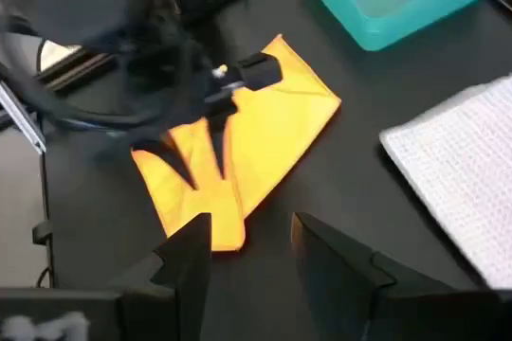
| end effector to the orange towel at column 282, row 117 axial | 33.4cm |
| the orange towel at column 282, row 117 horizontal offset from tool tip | 7.4cm right |
